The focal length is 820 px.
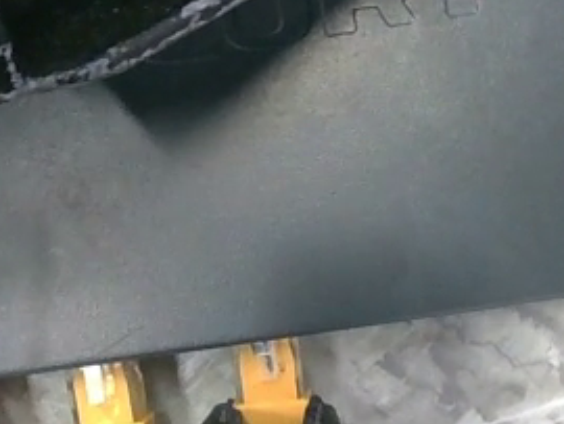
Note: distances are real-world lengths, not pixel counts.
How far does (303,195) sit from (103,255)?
32mm

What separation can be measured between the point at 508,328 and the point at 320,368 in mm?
36

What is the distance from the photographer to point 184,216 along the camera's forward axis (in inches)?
5.03

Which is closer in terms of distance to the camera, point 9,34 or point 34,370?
point 9,34

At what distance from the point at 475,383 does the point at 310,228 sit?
0.050 meters

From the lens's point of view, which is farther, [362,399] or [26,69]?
[362,399]

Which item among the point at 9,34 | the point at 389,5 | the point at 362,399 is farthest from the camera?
the point at 362,399

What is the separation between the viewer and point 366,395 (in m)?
0.152

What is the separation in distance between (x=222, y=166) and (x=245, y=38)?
0.75 inches

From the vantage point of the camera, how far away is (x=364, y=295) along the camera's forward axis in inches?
5.00

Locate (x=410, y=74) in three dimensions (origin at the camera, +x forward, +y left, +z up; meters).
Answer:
(0.126, -0.019, 0.020)

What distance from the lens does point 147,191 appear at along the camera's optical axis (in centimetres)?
12.8

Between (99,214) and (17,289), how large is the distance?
18 mm

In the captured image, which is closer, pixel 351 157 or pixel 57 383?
pixel 351 157

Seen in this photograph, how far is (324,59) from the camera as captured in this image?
12.7cm

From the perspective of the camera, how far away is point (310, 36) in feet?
0.416

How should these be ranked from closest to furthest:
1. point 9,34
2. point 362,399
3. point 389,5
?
point 9,34 < point 389,5 < point 362,399

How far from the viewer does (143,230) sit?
12.8 cm

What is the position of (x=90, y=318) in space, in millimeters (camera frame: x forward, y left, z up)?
(129, 30, -17)

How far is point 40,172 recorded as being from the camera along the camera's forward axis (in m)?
0.129

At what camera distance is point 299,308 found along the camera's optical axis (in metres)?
0.127

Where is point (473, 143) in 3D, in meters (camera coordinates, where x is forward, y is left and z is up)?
(0.126, -0.029, 0.010)
